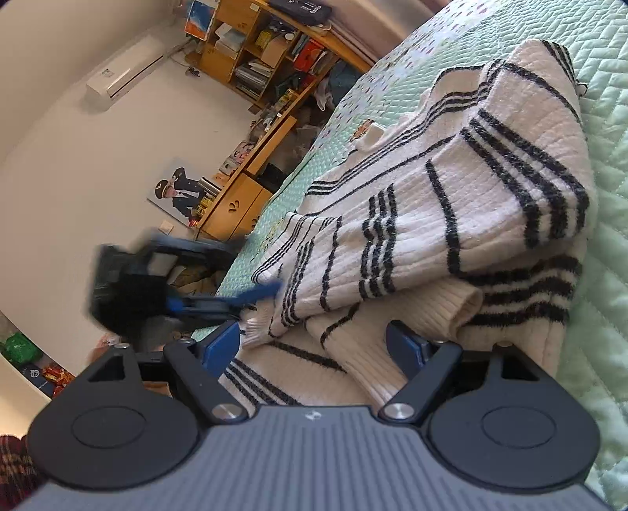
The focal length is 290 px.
From the lens, the spot at (423, 234) is about 5.3 in away.
From the lens, the spot at (271, 212) is about 34.2 in away.
From the lens, the spot at (91, 106) is about 65.1 in away.
From the lens, the spot at (488, 181) is about 4.4 in away.
